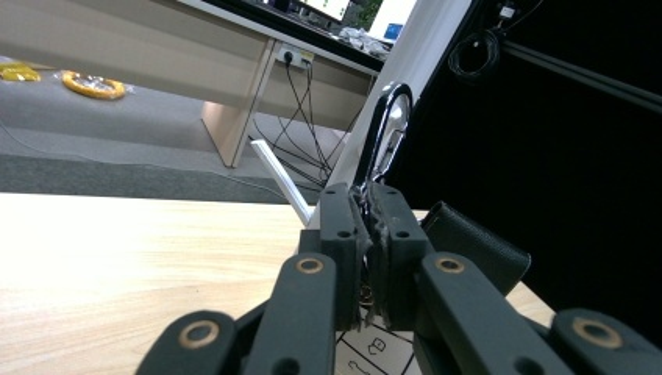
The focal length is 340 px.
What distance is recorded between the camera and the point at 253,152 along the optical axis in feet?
5.824

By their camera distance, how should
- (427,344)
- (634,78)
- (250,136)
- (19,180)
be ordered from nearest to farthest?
(427,344) → (634,78) → (19,180) → (250,136)

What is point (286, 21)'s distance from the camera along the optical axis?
3.771 feet

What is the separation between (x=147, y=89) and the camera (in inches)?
74.11

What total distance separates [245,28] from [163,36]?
28.0 centimetres

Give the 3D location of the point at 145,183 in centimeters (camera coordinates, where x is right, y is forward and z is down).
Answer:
(-67.8, 124.4, -1.2)

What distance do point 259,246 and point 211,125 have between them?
146.8cm

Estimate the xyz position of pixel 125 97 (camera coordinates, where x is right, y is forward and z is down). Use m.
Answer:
(-1.040, 1.715, -0.456)

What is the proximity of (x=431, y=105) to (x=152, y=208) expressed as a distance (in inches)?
48.64

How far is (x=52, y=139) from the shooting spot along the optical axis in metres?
1.226

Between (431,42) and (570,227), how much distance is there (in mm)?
1141

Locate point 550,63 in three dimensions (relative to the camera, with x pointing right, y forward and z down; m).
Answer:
(0.713, 1.080, -0.398)

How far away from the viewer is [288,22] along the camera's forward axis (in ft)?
3.782

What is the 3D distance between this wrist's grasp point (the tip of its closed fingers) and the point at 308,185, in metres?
1.589

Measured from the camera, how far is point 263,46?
128.4 centimetres

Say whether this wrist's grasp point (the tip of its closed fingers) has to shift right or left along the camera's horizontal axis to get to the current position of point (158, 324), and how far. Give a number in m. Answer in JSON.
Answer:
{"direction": "left", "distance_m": 0.133}

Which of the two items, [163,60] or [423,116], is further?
[423,116]

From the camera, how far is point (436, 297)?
0.064 metres

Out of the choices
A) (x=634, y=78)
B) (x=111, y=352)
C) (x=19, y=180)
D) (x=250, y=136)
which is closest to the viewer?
(x=111, y=352)

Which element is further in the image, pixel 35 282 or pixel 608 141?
pixel 608 141

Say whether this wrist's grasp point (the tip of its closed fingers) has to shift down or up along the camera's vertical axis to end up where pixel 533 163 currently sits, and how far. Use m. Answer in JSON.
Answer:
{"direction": "up", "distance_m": 0.084}

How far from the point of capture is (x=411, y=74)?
0.148m

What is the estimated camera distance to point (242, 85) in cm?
134.4

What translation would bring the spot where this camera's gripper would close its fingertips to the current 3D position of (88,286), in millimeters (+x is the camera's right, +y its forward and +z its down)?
(-185, 130, 66)

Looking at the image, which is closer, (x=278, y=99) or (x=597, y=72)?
(x=597, y=72)

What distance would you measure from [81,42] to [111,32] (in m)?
0.094

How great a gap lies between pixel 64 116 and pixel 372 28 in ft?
5.962
